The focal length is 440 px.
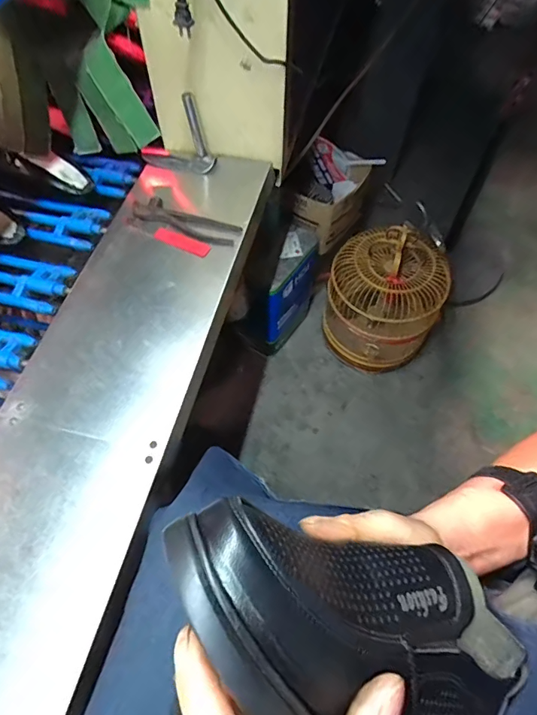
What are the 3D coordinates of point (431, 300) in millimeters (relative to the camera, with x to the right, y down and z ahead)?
(464, -164, 1249)

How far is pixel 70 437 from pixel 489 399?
145.0 cm

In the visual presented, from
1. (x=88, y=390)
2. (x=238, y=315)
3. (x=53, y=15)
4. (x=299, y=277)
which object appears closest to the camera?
(x=88, y=390)

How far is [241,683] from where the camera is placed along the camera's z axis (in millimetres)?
164

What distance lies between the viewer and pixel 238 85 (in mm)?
736

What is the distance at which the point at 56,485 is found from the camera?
20.79 inches

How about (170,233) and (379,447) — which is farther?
(379,447)

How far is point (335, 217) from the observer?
1.338 m

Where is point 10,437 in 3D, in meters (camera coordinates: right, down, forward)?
(-0.331, 0.103, 0.562)

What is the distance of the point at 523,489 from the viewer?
13.59 inches

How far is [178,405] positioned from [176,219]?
0.346 m

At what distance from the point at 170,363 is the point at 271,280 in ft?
2.272

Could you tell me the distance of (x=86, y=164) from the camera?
0.912 metres

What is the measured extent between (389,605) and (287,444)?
1135 mm

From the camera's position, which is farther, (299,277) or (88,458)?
(299,277)

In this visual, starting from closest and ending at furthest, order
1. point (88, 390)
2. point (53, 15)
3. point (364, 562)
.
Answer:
point (364, 562)
point (88, 390)
point (53, 15)

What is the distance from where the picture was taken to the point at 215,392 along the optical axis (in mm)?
1408

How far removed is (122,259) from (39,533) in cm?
41.8

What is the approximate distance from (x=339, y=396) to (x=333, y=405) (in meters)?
0.039

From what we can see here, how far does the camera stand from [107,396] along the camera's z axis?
1.949ft

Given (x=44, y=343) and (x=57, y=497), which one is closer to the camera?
(x=57, y=497)

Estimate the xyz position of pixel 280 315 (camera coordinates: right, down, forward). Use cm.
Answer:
(3.6, -12.9, 135.3)

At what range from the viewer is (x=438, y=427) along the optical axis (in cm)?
135.1
